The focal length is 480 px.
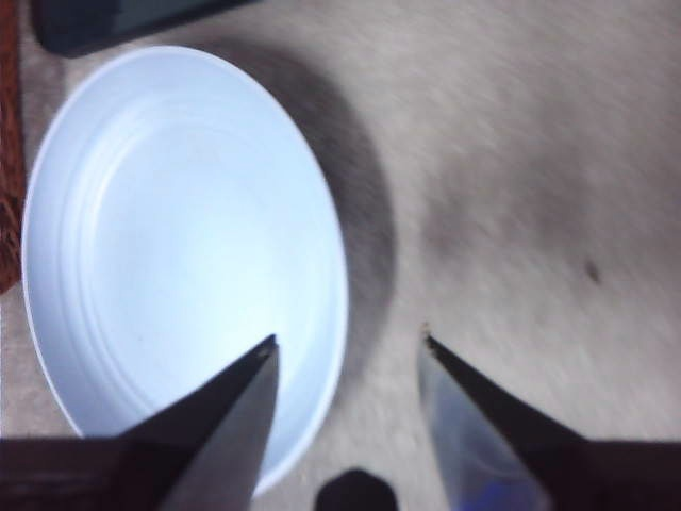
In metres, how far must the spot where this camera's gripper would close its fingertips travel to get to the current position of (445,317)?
0.07

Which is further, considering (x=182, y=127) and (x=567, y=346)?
(x=182, y=127)

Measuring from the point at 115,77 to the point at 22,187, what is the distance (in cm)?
13.1

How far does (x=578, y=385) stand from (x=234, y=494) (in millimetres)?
120

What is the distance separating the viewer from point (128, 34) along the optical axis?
244mm

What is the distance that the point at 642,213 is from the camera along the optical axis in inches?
5.96

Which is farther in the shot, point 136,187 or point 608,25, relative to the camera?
point 136,187

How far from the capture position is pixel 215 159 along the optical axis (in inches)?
8.86

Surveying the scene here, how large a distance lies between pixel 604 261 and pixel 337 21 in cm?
13.6

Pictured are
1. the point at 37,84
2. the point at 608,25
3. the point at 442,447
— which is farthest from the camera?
the point at 37,84

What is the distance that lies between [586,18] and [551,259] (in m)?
0.08

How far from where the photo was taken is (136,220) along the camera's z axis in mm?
251

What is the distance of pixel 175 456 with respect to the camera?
6.9cm

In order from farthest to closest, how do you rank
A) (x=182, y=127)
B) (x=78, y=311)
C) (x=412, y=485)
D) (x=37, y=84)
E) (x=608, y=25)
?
(x=37, y=84) > (x=78, y=311) > (x=182, y=127) > (x=412, y=485) > (x=608, y=25)

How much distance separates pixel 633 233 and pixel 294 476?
0.17m

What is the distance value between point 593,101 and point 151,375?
23.5 centimetres

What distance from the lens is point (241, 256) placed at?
8.74 inches

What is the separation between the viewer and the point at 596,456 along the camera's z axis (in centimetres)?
5.7

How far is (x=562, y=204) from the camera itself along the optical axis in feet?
0.53

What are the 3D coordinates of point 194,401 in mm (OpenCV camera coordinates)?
(-29, 28, 92)

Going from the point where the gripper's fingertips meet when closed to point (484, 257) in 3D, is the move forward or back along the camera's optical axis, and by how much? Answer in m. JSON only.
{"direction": "forward", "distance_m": 0.051}

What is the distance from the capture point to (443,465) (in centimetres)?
11.1

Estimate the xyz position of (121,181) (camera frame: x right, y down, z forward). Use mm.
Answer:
(-118, -38, 251)

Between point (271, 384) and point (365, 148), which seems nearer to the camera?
point (271, 384)

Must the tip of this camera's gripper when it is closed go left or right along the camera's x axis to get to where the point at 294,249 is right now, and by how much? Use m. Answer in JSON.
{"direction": "left", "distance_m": 0.025}

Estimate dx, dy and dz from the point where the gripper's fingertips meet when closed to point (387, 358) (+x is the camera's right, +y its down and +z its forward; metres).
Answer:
(0.015, 0.012, 0.070)

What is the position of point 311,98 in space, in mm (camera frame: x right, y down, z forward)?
(-16, -66, 204)
